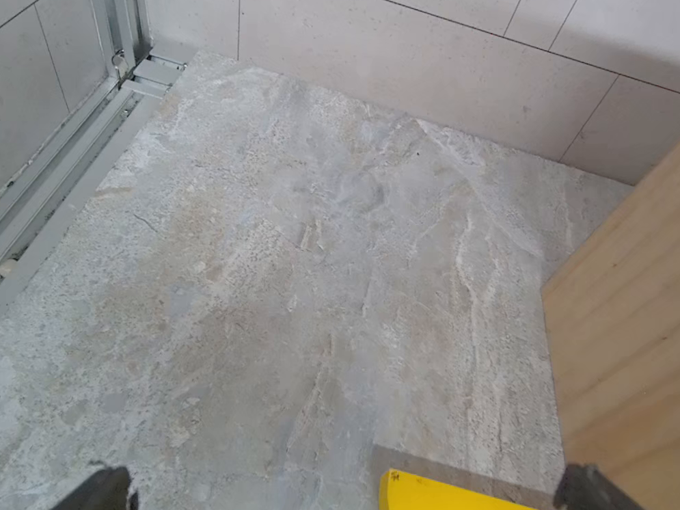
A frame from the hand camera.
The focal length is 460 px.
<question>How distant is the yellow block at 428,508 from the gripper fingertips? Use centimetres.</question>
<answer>My estimate: 13.2 centimetres.</answer>
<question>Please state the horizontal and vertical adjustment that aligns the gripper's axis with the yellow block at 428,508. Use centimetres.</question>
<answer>You'd move 3.6 centimetres to the right and 10.8 centimetres down.</answer>
